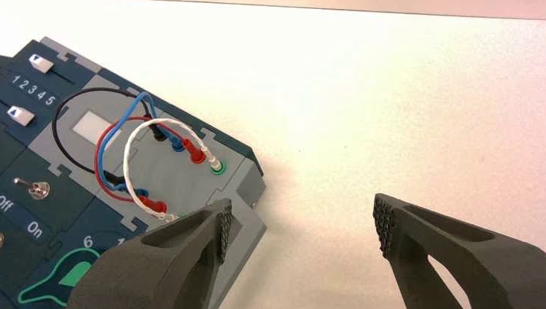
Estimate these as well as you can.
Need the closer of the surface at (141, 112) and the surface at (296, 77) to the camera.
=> the surface at (141, 112)
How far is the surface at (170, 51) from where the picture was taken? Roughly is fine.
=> 0.46m
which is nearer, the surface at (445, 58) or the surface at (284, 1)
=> the surface at (445, 58)
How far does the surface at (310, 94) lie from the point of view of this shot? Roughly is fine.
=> 0.40m
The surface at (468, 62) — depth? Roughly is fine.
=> 0.39m
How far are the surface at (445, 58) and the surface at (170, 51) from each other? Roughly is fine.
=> 0.37m
